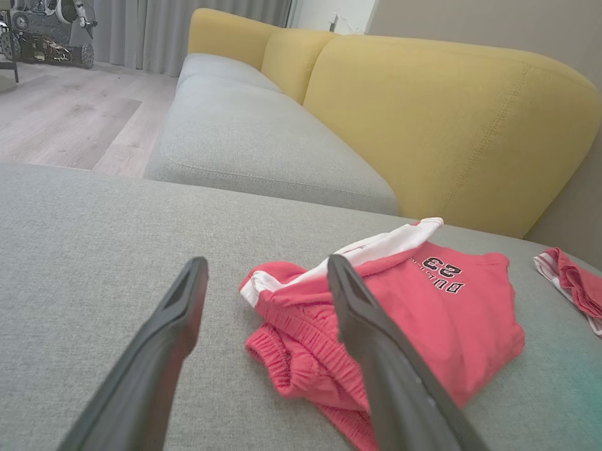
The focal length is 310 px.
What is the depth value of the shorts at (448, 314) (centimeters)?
It's about 23.8 centimeters away.
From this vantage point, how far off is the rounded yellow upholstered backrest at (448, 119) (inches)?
About 27.7 inches from the camera.
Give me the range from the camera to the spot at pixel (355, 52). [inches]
Its depth is about 45.7 inches.
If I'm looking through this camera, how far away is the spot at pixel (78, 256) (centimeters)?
I'd estimate 22.8 centimeters.
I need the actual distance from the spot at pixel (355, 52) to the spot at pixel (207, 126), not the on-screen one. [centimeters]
It comes to 73.8 centimeters.
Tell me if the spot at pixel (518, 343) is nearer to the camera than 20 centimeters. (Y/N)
N
